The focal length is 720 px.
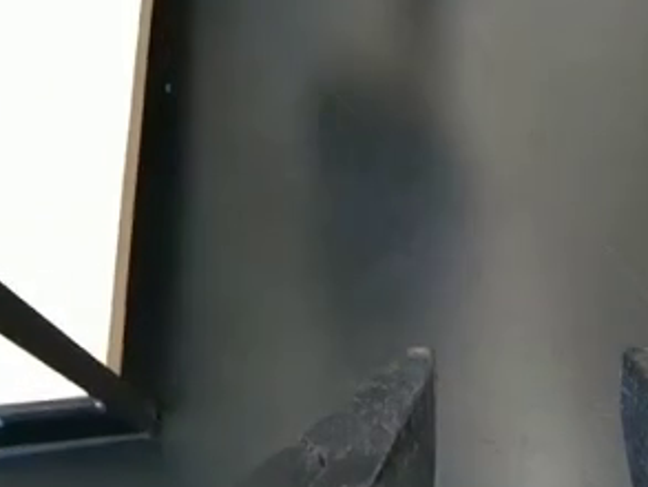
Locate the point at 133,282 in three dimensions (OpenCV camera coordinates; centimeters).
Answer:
(-7.0, 1.5, 29.2)

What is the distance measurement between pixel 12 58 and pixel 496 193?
19.1 centimetres

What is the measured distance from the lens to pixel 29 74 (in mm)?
287

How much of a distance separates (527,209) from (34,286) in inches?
7.11

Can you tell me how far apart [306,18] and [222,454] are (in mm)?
206

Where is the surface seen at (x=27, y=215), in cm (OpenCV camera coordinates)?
(-9.4, -0.9, 25.7)

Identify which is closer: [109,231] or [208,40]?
[109,231]

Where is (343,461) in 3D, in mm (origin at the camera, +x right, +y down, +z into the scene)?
(2, 21, 70)

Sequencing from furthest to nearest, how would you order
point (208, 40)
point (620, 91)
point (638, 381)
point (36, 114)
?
1. point (208, 40)
2. point (620, 91)
3. point (36, 114)
4. point (638, 381)

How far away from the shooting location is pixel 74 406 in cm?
22.5

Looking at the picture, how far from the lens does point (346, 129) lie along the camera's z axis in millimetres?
318

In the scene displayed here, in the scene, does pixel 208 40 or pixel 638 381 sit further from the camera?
pixel 208 40

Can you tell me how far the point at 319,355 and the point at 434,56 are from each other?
0.505ft

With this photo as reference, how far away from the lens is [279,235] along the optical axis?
295 mm

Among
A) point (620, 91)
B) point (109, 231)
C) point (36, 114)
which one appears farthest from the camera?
point (620, 91)

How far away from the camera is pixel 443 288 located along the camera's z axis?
0.907 feet

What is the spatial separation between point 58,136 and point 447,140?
15.0 centimetres

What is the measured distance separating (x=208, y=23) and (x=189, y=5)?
0.016 m

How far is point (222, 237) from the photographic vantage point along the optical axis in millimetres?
297

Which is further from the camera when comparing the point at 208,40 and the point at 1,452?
the point at 208,40

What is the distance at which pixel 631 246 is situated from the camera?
0.276m

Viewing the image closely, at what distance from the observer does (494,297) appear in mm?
272

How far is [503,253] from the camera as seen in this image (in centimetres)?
28.1
